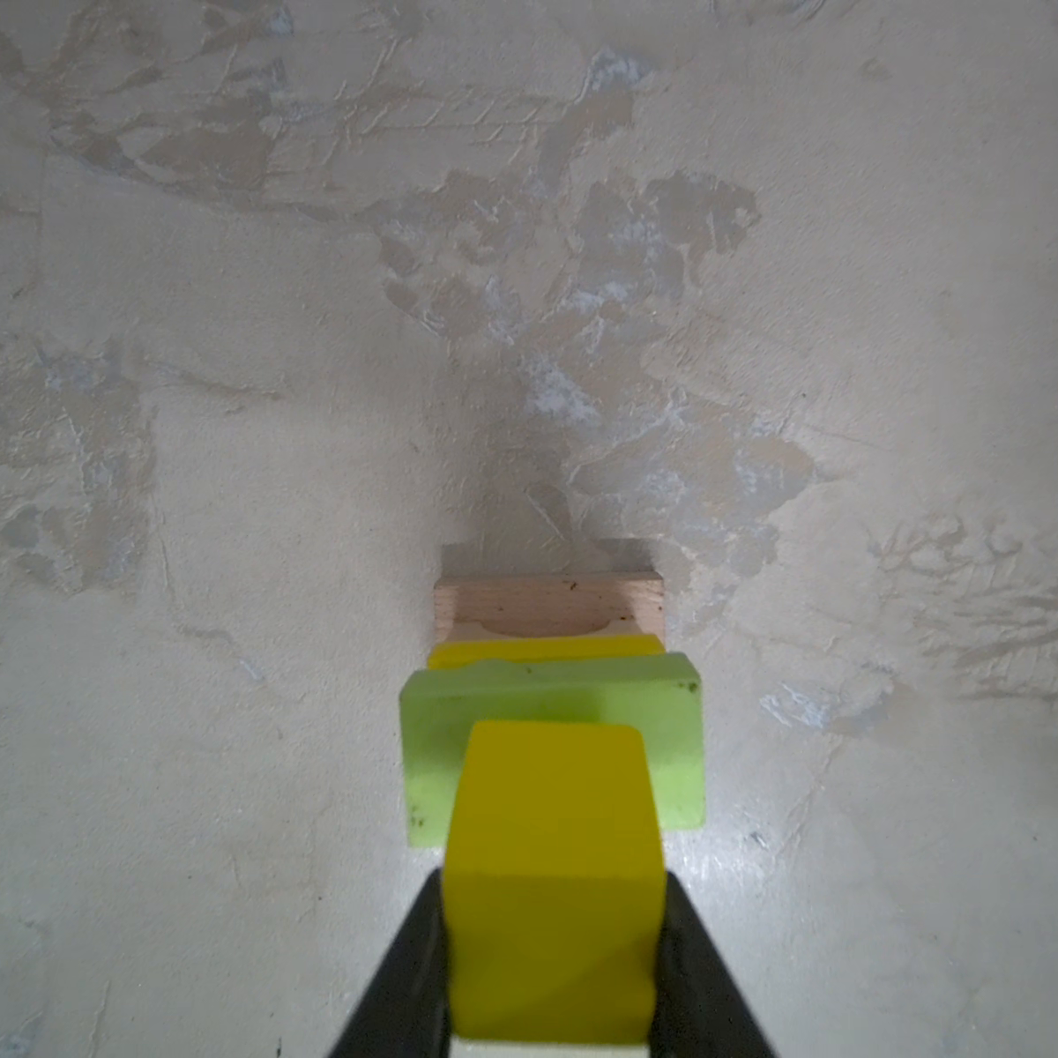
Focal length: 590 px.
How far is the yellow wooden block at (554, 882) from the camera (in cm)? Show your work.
True size ≈ 2.9 cm
Opposite edges: (442, 878), (664, 886)
Apparent size = √((664 - 442)² + (886 - 878)²) = 222 px
Depth = focal length · true size / apparent size = 590 · 2.9 / 222 = 7.7 cm
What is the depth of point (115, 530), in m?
0.204
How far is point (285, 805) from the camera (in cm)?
21.0
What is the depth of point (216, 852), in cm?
21.1
